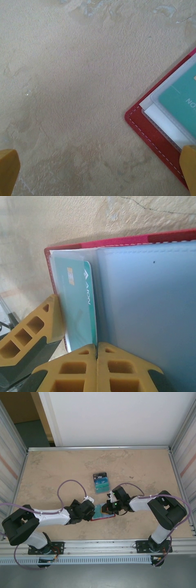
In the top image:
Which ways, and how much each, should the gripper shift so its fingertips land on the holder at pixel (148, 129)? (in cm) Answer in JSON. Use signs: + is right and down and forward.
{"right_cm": 3.3, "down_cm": -0.6, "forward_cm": 1.5}
